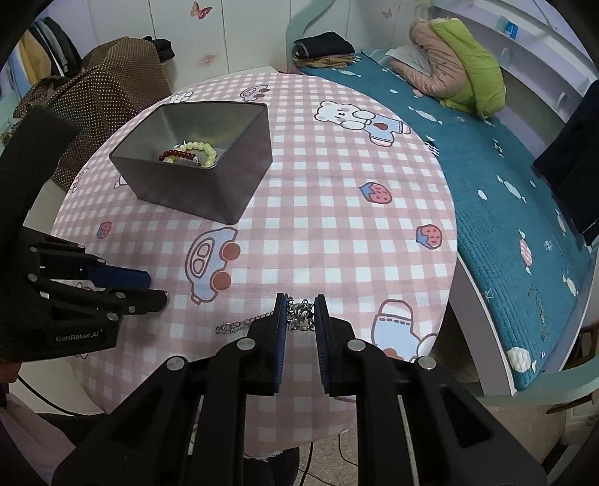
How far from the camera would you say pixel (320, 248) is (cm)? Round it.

19 centimeters.

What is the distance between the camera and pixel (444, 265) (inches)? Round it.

7 inches.

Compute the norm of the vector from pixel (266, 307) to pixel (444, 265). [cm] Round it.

16 centimeters.

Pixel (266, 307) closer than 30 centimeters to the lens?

Yes.

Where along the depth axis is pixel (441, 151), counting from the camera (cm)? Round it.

68 centimeters.

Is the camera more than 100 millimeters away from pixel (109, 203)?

Yes.

